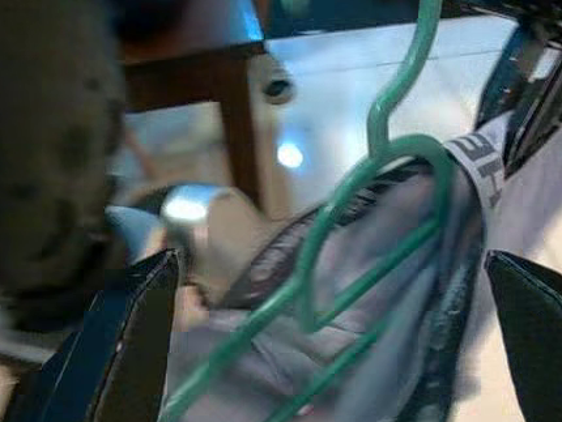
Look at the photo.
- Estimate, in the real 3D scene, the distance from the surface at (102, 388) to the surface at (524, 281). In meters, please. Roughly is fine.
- ~0.08 m
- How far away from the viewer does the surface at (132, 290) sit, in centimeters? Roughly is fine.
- Somewhere near 9 cm.
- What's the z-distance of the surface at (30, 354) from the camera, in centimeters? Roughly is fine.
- 26 cm, roughly.
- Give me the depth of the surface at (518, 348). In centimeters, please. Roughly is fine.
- 10 cm from the camera.
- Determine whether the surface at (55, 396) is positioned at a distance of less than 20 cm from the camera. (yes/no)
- yes
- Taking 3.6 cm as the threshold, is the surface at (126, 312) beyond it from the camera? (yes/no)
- yes
